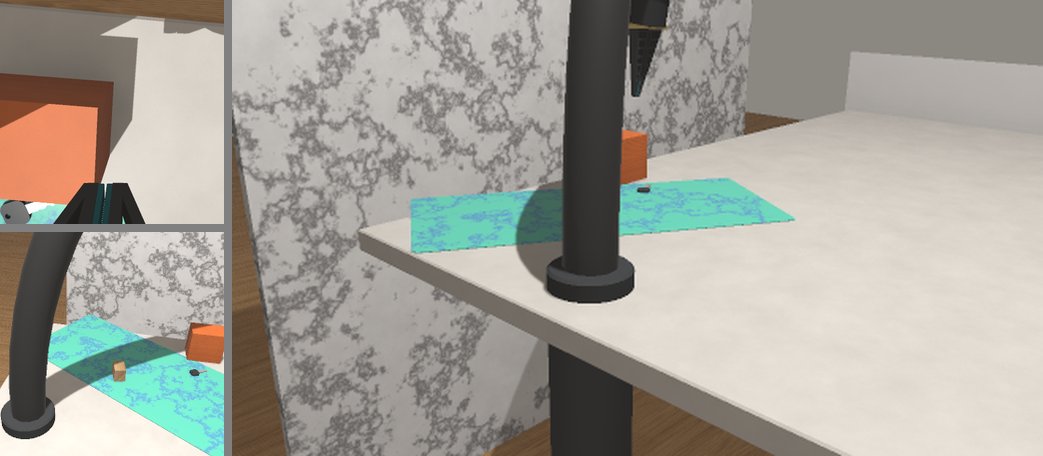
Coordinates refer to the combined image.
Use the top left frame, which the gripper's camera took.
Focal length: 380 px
1. Could you figure out which of the key located at (19, 211) and the block located at (24, 137) is farther away?
The key.
2. Of the point at (58, 168) and the point at (107, 38), which one is farther from the camera?
The point at (107, 38).
3. Please tell me the depth of the point at (48, 29) as seen from the camera. Say it as you would aloud.
Twenty-four centimetres.
4. Give me the range from the camera to the point at (181, 23). Say it as you would aloud.
Twenty-three centimetres.
5. How far away does the point at (188, 37) sit from the point where this was shot? Say it as you would aloud.
Twenty-three centimetres.
6. Could you tell me how far apart the key located at (19, 211) and the block located at (24, 137) really are? Say it as you would aloud.
Eleven centimetres.
7. How far do you reckon the point at (181, 23) is from the point at (188, 37)? Say it as you would aloud.
One centimetre.
